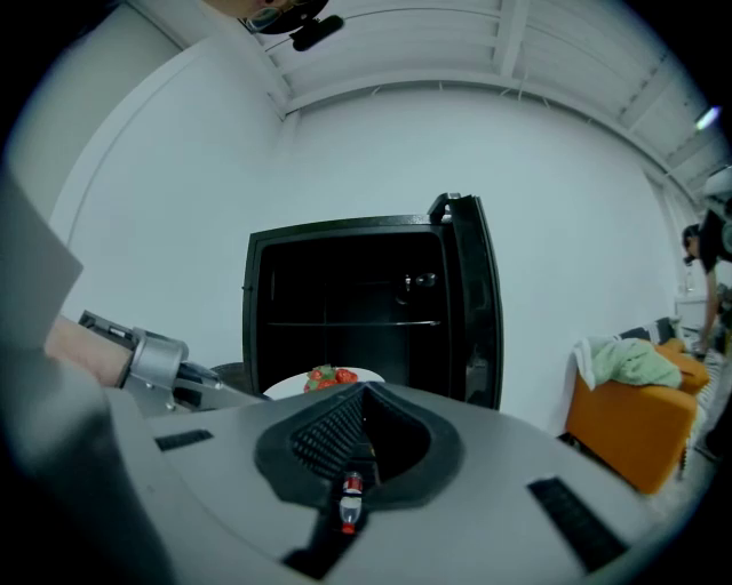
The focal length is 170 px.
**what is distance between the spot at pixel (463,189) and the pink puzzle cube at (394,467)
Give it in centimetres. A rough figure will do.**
Not in view

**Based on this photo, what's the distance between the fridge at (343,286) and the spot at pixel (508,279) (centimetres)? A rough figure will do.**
74 cm

